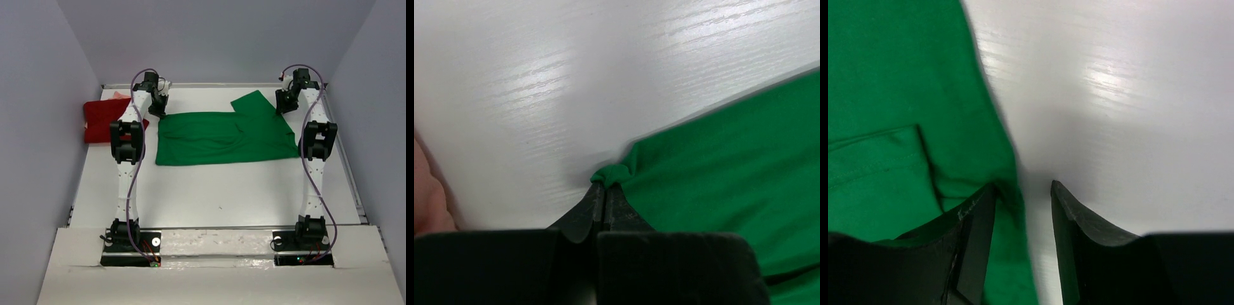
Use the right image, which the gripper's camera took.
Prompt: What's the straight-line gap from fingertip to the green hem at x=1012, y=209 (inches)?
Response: 0.7 in

